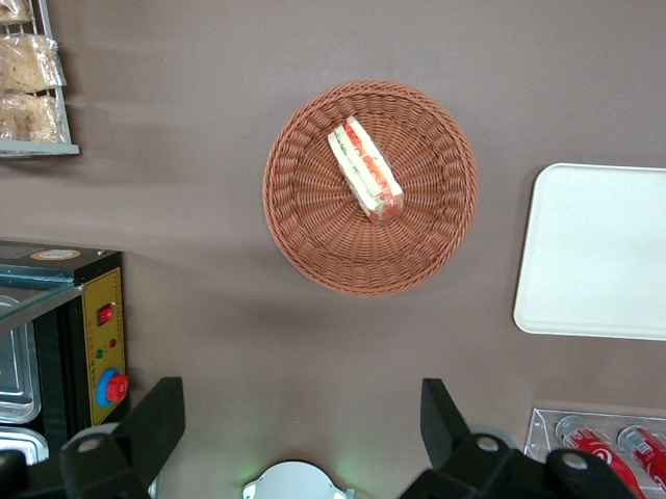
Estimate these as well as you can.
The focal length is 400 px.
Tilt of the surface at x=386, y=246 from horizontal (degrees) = 2
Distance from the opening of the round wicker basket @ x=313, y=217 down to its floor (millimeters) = 46
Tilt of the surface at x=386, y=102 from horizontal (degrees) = 61
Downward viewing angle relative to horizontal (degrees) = 77
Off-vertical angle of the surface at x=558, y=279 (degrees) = 90
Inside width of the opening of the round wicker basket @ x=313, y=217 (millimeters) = 275
